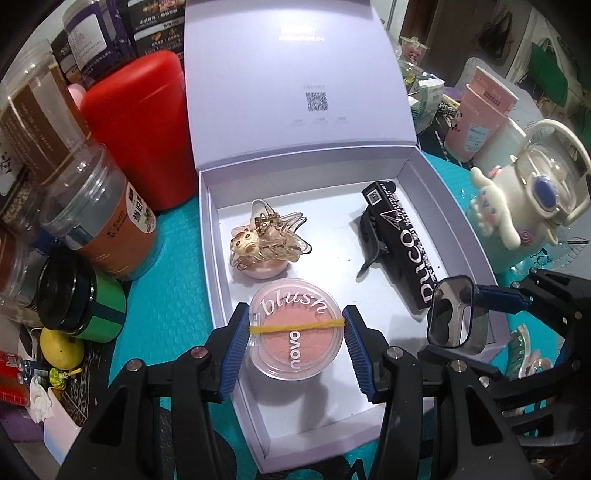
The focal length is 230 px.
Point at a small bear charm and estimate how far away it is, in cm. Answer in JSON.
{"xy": [266, 233], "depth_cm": 15.3}
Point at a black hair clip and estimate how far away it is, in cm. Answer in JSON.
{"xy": [369, 236], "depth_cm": 19.4}
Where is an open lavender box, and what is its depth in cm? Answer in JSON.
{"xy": [436, 192], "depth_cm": 19.5}
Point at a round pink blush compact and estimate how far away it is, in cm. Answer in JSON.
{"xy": [294, 332], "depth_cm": 11.0}
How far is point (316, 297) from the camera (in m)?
0.116
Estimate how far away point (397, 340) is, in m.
0.171
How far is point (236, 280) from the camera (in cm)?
18.7
